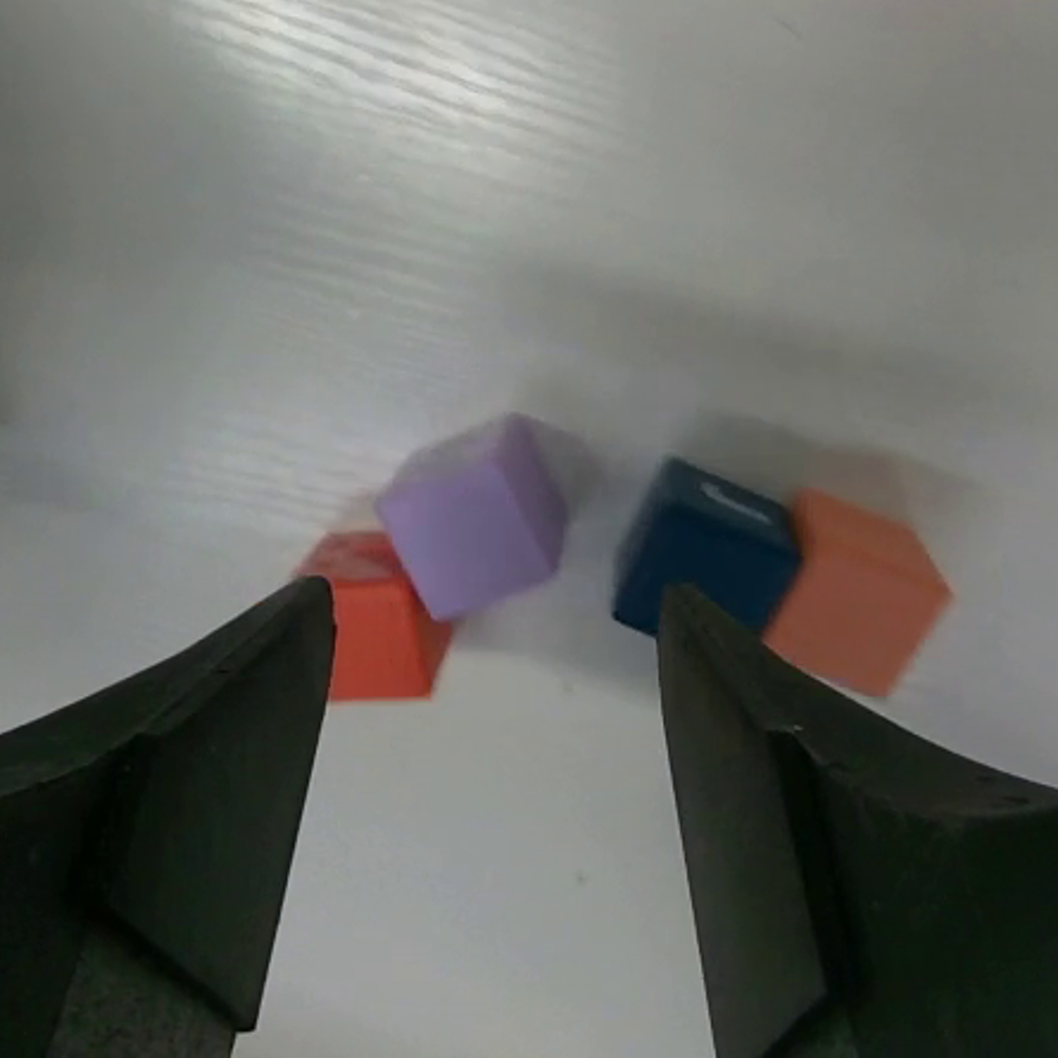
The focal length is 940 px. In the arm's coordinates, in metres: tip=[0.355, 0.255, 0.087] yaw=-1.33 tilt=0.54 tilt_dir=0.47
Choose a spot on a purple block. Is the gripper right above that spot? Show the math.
Purple block: at (476, 517)
Where the gripper would land: (530, 501)
Gap right in the image: about -0.011 m
Gap up in the image: about -0.003 m
Image right, in the arm's axes = (cos(yaw), sin(yaw)) = (cos(-1.33), sin(-1.33)) = (0.238, -0.971)
Image up, in the arm's axes = (-sin(yaw), cos(yaw)) = (0.971, 0.238)
Move = gap right * image right + gap up * image up = -0.011 * (0.238, -0.971) + (-0.003) * (0.971, 0.238) = (-0.006, 0.010) m
Target = tip + move = (0.355, 0.255) + (-0.006, 0.010) = (0.349, 0.265) m
Length of the move = sqrt((-0.006)^2 + 0.010^2) = 0.012 m
Lined up (within 0.02 m)? 0.012 < 0.02, so yes
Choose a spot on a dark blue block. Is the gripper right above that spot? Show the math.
Dark blue block: at (704, 543)
Where the gripper would land: (530, 501)
Gap right in the image: about 0.035 m
Gap up in the image: about -0.007 m
Image right, in the arm's axes = (cos(yaw), sin(yaw)) = (cos(-1.33), sin(-1.33)) = (0.238, -0.971)
Image up, in the arm's axes = (-sin(yaw), cos(yaw)) = (0.971, 0.238)
Move = gap right * image right + gap up * image up = 0.035 * (0.238, -0.971) + (-0.007) * (0.971, 0.238) = (0.002, -0.036) m
Target = tip + move = (0.355, 0.255) + (0.002, -0.036) = (0.357, 0.219) m
Length of the move = sqrt(0.002^2 + (-0.036)^2) = 0.036 m
Lined up (within 0.02 m)? 0.036 >= 0.02, so no
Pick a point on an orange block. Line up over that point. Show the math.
Orange block: at (857, 590)
Where the gripper would land: (530, 501)
Gap right in the image: about 0.066 m
Gap up in the image: about -0.015 m
Image right, in the arm's axes = (cos(yaw), sin(yaw)) = (cos(-1.33), sin(-1.33)) = (0.238, -0.971)
Image up, in the arm's axes = (-sin(yaw), cos(yaw)) = (0.971, 0.238)
Move = gap right * image right + gap up * image up = 0.066 * (0.238, -0.971) + (-0.015) * (0.971, 0.238) = (0.001, -0.068) m
Target = tip + move = (0.355, 0.255) + (0.001, -0.068) = (0.356, 0.187) m
Length of the move = sqrt(0.001^2 + (-0.068)^2) = 0.068 m
Lined up before the move (within 0.02 m)? 0.068 >= 0.02, so no
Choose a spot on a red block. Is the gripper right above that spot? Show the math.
Red block: at (376, 619)
Where the gripper would land: (530, 501)
Gap right in the image: about -0.034 m
Gap up in the image: about -0.029 m
Image right, in the arm's axes = (cos(yaw), sin(yaw)) = (cos(-1.33), sin(-1.33)) = (0.238, -0.971)
Image up, in the arm's axes = (-sin(yaw), cos(yaw)) = (0.971, 0.238)
Move = gap right * image right + gap up * image up = -0.034 * (0.238, -0.971) + (-0.029) * (0.971, 0.238) = (-0.036, 0.026) m
Target = tip + move = (0.355, 0.255) + (-0.036, 0.026) = (0.319, 0.281) m
Length of the move = sqrt((-0.036)^2 + 0.026^2) = 0.044 m
Lined up (within 0.02 m)? 0.044 >= 0.02, so no
